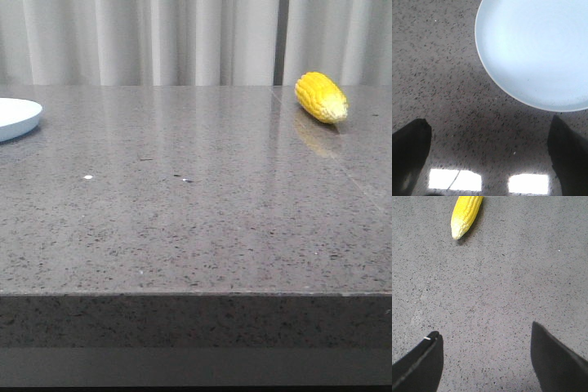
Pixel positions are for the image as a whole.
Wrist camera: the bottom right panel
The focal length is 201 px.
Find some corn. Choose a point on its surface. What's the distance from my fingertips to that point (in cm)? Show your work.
Where the fingertips would meet: pixel (489, 344), depth ≈ 11.7 cm
Corn: pixel (465, 214), depth ≈ 38.8 cm
Ahead = object depth − fingertip depth = 38.8 − 11.7 = 27.1 cm
Right of the fingertips ≈ -3.9 cm
Down from the fingertips ≈ -17.5 cm
Total distance = √(ahead² + right² + down²) = √(27.1² + (-3.9)² + (-17.5)²) = 32.5 cm
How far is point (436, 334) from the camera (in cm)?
10.6
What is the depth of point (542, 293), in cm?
31.9
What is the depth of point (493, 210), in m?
0.466
